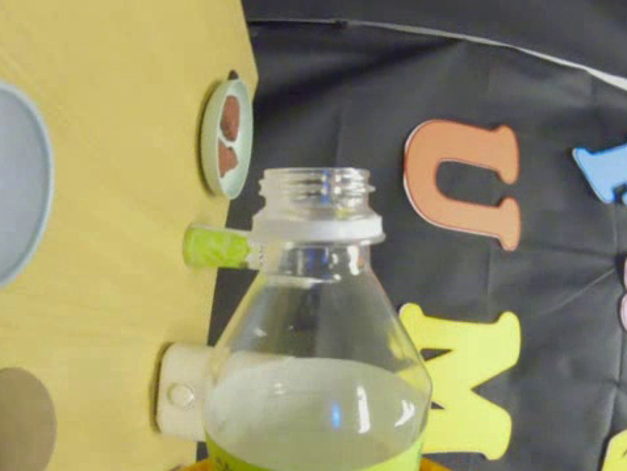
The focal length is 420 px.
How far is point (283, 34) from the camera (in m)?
0.831
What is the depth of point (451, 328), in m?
0.759
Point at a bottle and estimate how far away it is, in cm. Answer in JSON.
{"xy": [318, 391], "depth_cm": 9.8}
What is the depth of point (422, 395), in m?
0.107
